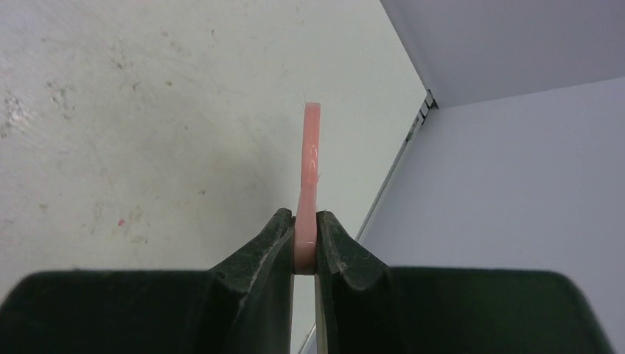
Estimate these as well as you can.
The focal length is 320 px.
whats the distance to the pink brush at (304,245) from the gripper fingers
3.1 cm
